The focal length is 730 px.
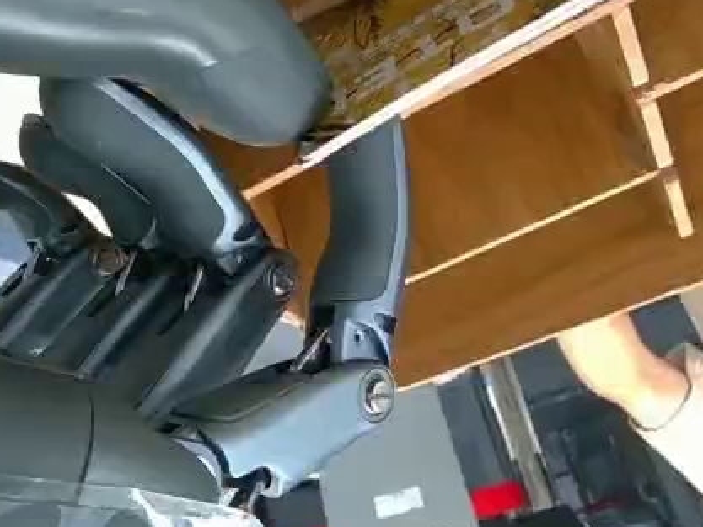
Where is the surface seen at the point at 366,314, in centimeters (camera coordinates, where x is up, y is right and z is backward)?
(-0.9, 0.3, -13.6)

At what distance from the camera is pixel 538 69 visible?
0.200 meters

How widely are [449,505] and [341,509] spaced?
150 millimetres

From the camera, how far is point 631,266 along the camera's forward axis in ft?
0.664

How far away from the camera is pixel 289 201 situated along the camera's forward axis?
0.218 metres

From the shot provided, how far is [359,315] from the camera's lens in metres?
0.135

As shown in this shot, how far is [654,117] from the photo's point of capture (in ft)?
0.547

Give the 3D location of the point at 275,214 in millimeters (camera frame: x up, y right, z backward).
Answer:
(15, -23, -218)

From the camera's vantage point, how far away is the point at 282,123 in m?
0.111

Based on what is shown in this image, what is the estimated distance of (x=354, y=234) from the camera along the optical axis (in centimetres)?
13.6

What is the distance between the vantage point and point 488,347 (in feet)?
0.693

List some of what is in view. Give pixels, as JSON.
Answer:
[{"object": "card", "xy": [462, 4]}]
